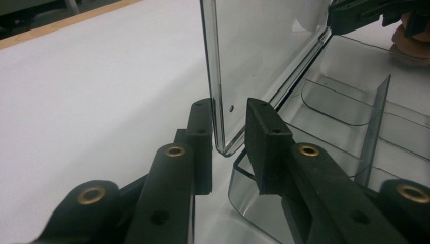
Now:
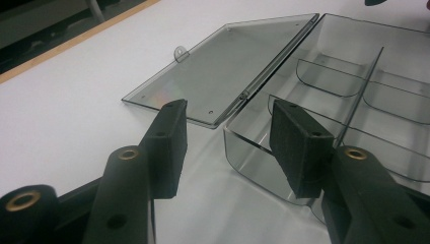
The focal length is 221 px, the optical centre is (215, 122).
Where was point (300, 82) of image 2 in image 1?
[305, 106]
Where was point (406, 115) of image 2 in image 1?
[417, 151]
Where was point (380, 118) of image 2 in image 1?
[392, 152]
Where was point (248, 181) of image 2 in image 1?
[254, 227]
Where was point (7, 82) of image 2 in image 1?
out of view
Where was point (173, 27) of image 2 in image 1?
[162, 30]
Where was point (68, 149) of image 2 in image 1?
[15, 174]
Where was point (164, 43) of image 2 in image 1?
[151, 46]
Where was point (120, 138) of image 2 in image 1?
[90, 161]
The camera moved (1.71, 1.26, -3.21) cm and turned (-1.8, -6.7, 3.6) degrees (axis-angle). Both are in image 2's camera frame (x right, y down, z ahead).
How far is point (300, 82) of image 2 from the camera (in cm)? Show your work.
Match in image 1: (305, 106)
Lens distortion: small
With the camera's turn undone = (305, 106) rotated by (1.8, 6.7, -3.6) degrees = (336, 91)
Shift in x = 336 - 300 = 36 px
Pixels from centre = 336 - 215 = 121 px
Depth = (focal length · move right - pixels from centre · move ahead) / shift = (221 · 1.71 - 121 · (-3.21)) / 36 = (377.91 - (-388.41)) / 36 = 766.32 / 36 = 21.3 cm
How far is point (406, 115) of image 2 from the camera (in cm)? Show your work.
Match in image 1: (417, 151)
Lens distortion: small
With the camera's turn undone = (417, 151) rotated by (1.8, 6.7, -3.6) degrees = (471, 132)
Shift in x = 471 - 406 = 65 px
Pixels from centre = 471 - 215 = 256 px
Depth = (focal length · move right - pixels from centre · move ahead) / shift = (221 · 1.71 - 256 · (-3.21)) / 65 = (377.91 - (-821.76)) / 65 = 1199.67 / 65 = 18.5 cm
